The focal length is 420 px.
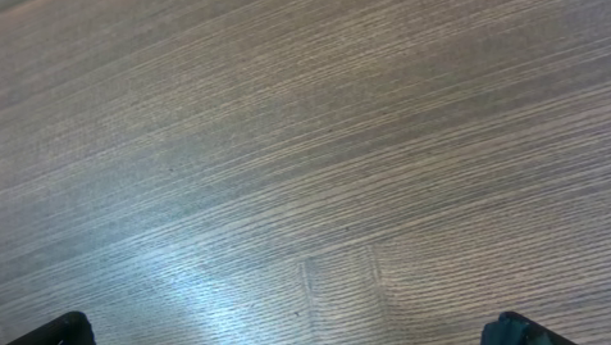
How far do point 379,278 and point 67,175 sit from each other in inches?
8.71

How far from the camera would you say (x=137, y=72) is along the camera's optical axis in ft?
0.981

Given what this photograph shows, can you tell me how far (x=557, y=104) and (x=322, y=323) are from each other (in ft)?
0.540

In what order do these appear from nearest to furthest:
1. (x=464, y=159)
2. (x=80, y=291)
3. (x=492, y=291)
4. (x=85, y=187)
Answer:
(x=492, y=291) < (x=464, y=159) < (x=80, y=291) < (x=85, y=187)

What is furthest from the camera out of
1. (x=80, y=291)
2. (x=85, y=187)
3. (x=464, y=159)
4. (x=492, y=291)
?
(x=85, y=187)

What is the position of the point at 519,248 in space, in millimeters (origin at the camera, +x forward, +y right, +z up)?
(197, 101, -36)

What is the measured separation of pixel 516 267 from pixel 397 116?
0.324 feet

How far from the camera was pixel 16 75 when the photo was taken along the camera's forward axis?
1.089ft

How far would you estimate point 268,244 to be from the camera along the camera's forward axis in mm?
229

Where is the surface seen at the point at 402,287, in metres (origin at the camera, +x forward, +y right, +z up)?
(0.203, 0.048, -0.057)

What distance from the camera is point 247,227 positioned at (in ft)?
0.771

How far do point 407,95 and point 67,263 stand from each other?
23.3 centimetres

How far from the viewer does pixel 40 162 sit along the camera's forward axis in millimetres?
292

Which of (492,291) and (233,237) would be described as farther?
(233,237)

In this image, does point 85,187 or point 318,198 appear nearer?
point 318,198

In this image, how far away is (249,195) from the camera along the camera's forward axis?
0.242 m

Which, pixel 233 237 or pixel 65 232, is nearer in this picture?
pixel 233 237

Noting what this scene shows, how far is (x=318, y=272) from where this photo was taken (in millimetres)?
216

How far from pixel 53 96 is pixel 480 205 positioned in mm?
308

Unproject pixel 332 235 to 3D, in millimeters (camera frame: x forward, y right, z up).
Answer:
(221, 14, -34)

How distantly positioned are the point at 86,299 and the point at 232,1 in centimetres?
22.1

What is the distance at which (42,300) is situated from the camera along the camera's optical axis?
0.252 m

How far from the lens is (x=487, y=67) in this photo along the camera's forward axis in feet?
0.766
